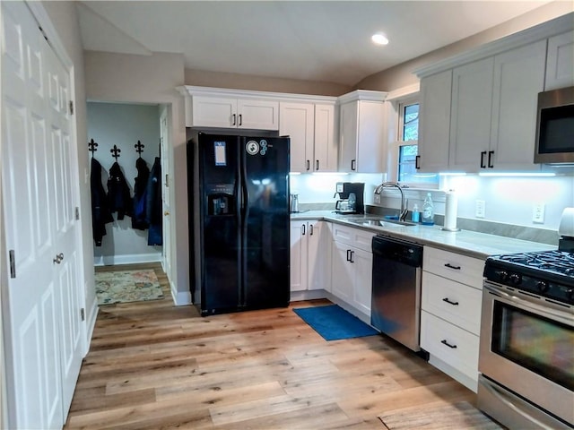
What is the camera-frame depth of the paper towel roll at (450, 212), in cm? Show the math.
Opposite edges: (450, 189), (450, 231)
True span across the view: about 33.6 cm
Span in pixels = 231 - 189 = 42 px
Focal length: about 410 px
Depth = focal length * true span / span in pixels = 410 * 33.6 / 42 = 328.0 cm
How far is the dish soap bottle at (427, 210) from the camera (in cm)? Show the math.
Opposite edges: (427, 192), (428, 225)
True span across the view: about 28.9 cm
Span in pixels = sqrt((428 - 427)^2 + (225 - 192)^2) = 33 px
Depth = focal length * true span / span in pixels = 410 * 28.9 / 33 = 359.1 cm
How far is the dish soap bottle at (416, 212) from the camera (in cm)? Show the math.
Opposite edges: (415, 203), (415, 223)
True span across the view: about 18.6 cm
Span in pixels = 223 - 203 = 20 px
Depth = focal length * true span / span in pixels = 410 * 18.6 / 20 = 381.3 cm
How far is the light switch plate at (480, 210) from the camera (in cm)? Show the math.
Opposite edges: (480, 199), (480, 218)
True span across the view: about 14.4 cm
Span in pixels = 218 - 199 = 19 px
Depth = focal length * true span / span in pixels = 410 * 14.4 / 19 = 310.7 cm
